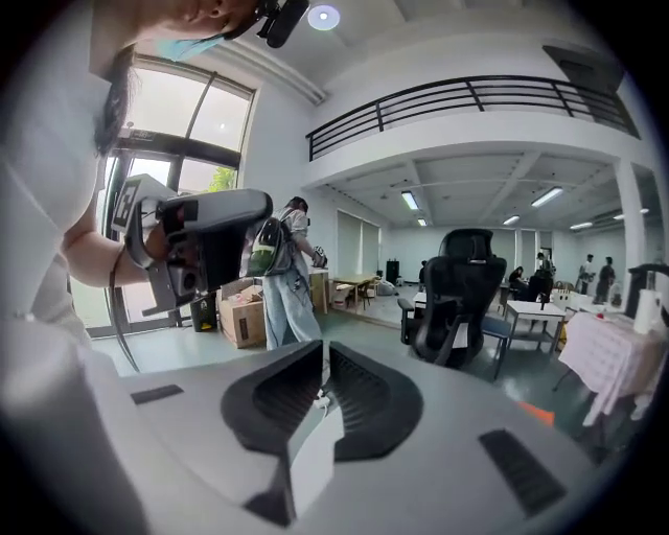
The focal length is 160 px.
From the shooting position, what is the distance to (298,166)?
2586mm

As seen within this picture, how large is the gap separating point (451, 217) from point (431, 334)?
5.228 m

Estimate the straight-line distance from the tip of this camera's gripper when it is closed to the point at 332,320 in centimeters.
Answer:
254.3

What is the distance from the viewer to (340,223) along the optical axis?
3841 millimetres

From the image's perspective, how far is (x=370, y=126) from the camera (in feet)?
6.302

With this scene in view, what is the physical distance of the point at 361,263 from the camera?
15.814 feet

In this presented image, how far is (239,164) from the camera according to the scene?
199.9 cm

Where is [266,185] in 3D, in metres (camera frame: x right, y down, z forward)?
(-0.954, -1.249, 2.188)

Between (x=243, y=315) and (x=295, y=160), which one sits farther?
(x=295, y=160)

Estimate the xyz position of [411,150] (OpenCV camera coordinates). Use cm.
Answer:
(101.5, -140.5, 153.4)

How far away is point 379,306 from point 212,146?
14.467 ft

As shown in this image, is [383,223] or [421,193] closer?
[421,193]

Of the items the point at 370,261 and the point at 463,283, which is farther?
the point at 370,261

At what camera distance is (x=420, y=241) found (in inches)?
186.24

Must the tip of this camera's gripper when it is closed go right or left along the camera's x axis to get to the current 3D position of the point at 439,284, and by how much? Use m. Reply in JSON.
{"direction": "right", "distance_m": 0.574}

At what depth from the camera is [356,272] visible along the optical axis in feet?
15.362

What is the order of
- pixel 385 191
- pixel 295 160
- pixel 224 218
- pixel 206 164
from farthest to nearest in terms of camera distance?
pixel 385 191 > pixel 295 160 > pixel 206 164 > pixel 224 218

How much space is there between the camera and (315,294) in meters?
2.878

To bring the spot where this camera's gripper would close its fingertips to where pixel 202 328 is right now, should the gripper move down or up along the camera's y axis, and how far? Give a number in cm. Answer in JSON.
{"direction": "down", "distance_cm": 74.7}

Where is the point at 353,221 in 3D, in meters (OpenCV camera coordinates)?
(0.729, -1.279, 4.311)

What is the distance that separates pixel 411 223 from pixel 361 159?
3736 mm

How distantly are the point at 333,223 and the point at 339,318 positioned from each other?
6.836 ft

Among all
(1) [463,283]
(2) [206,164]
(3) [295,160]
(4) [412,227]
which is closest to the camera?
(1) [463,283]

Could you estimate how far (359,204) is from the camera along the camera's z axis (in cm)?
422.9

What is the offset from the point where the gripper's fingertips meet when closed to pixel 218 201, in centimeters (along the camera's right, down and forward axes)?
(-8.8, -11.0, 0.9)

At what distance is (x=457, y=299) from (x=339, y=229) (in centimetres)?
335.9

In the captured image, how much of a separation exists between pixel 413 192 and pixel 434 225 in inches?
89.92
